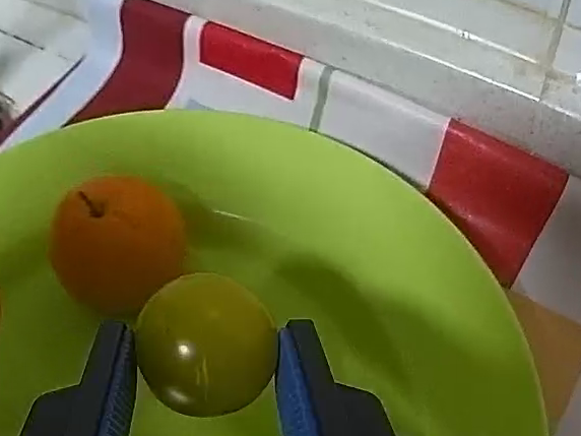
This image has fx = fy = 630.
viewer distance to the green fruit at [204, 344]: 11.2 cm
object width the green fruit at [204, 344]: 2.7 cm
